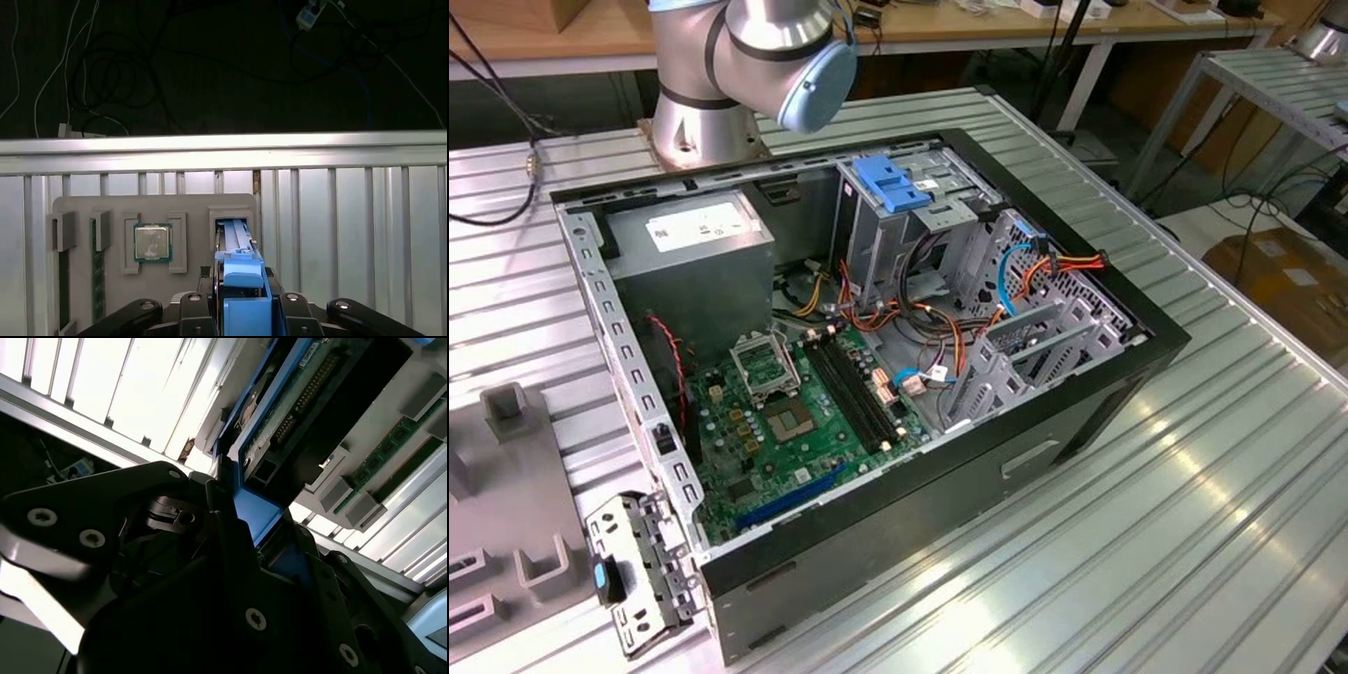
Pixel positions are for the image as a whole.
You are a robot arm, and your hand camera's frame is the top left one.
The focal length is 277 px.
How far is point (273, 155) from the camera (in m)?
0.292
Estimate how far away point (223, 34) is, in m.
1.122
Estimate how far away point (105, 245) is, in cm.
26.3
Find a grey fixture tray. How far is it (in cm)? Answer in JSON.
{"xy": [153, 207], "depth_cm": 27.7}
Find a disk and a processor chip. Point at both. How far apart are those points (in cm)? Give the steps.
Disk: pixel (235, 237), depth ≈ 19.9 cm
Processor chip: pixel (152, 243), depth ≈ 26.7 cm
Difference across the image ≈ 8.0 cm
Depth difference = 26.7 - 19.9 = 6.8 cm
Total distance = √(difference across the image² + depth difference²) = √(8.0² + 6.8²) = 10.5 cm
